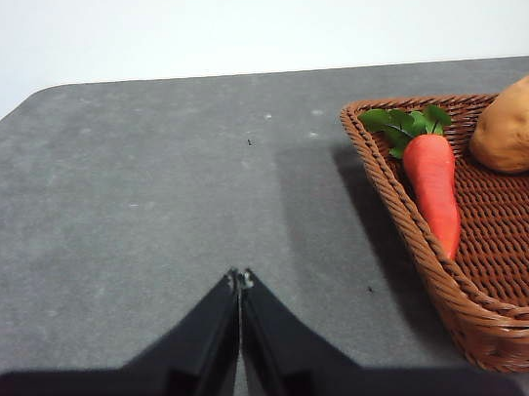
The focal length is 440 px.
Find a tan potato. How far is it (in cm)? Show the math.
Pixel: (512, 124)
Edge pixels: (507, 88), (507, 173)
Apparent span = 173 − 88 = 85 px
Actual span ≈ 7.2 cm
Depth = focal length × actual span ÷ apparent span = 440 × 7.2 ÷ 85 = 37.3 cm
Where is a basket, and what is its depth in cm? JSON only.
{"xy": [408, 214], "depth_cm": 26.3}
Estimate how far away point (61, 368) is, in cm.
25.6
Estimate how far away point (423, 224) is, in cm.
25.2
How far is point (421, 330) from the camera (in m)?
0.27
